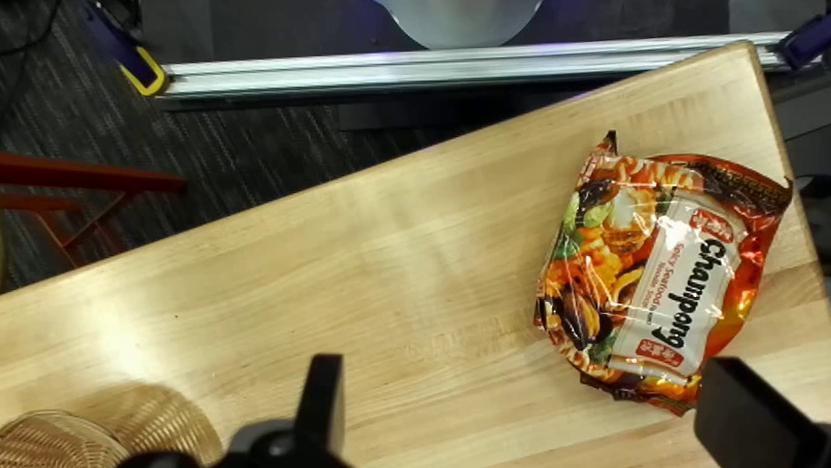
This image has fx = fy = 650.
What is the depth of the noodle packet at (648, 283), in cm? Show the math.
Real size: about 16.1 cm
Endpoints: (607, 391), (697, 156)
Size in pixels = sqrt((697 - 607)^2 + (391 - 156)^2) = 252 px
Depth = focal length * real size / size in pixels = 650 * 16.1 / 252 = 41.5 cm
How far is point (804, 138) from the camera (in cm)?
86.4
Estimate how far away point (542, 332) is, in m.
0.47
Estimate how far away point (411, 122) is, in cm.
133.8
